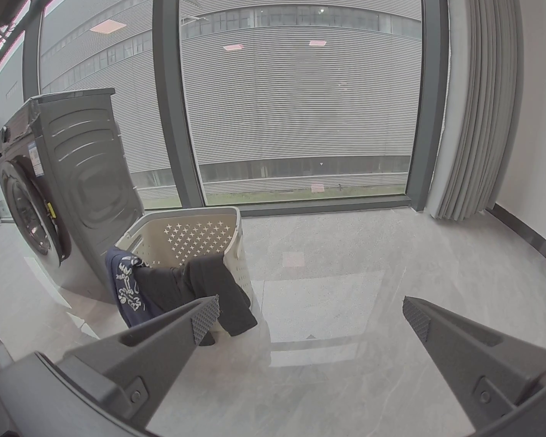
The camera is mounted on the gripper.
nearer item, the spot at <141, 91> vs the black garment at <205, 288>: the black garment at <205, 288>
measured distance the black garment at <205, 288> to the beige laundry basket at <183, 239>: 335 millimetres
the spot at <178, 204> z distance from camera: 1361 millimetres
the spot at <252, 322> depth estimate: 517 millimetres
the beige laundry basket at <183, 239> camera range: 738 millimetres
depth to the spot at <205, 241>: 740 millimetres
